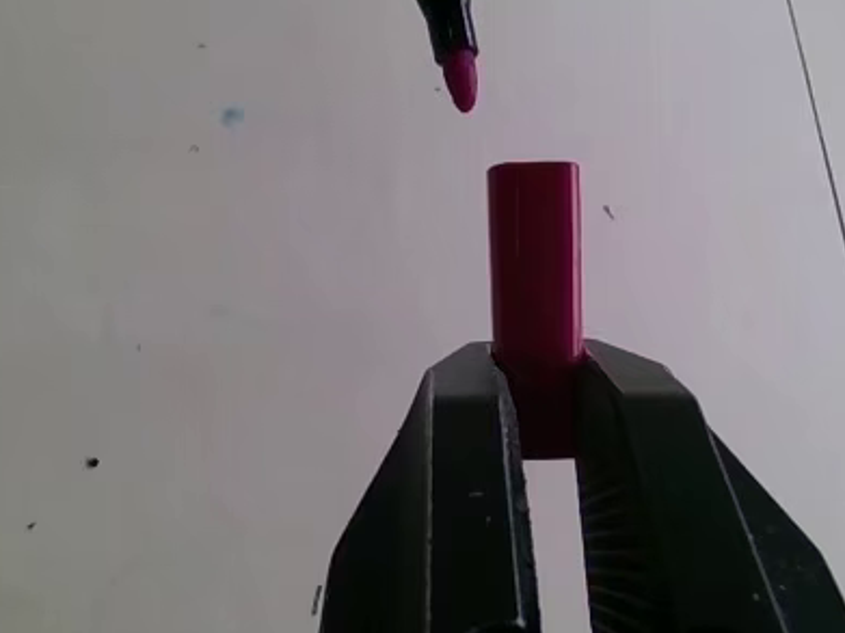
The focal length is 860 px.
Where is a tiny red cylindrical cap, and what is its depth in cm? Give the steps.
Location: (534, 195)
Opposite edges: (532, 162), (540, 456)
Span in pixels = √((540 - 532)² + (456 - 162)²) = 294 px
Physical span ≈ 3.4 cm
Distance from the camera = focal length · physical span / span in pixels = 860 · 3.4 / 294 = 9.9 cm
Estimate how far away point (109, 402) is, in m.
0.146
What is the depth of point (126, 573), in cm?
14.1
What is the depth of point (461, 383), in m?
0.085
